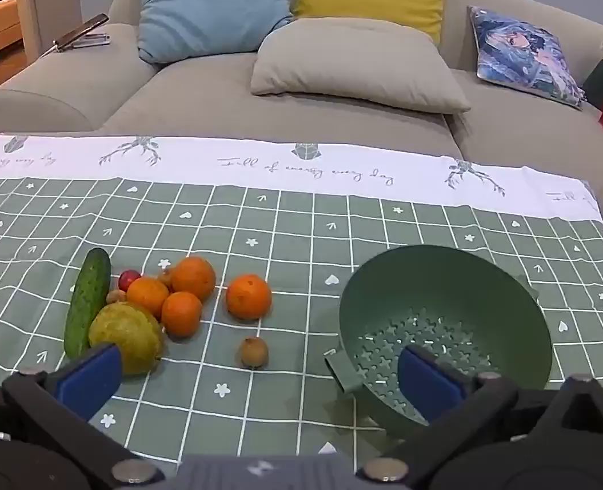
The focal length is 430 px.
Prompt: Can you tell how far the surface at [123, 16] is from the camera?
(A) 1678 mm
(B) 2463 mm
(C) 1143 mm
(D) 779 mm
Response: (C) 1143 mm

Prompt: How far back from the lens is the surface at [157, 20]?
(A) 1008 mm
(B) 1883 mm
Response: (A) 1008 mm

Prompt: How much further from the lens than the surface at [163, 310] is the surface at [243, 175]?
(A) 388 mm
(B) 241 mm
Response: (B) 241 mm

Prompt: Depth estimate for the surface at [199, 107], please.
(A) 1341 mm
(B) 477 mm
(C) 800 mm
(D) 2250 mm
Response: (C) 800 mm

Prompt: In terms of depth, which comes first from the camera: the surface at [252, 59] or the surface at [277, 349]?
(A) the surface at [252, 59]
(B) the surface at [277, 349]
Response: (B) the surface at [277, 349]

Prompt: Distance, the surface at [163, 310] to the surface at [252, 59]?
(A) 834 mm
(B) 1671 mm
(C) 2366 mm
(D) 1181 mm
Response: (A) 834 mm

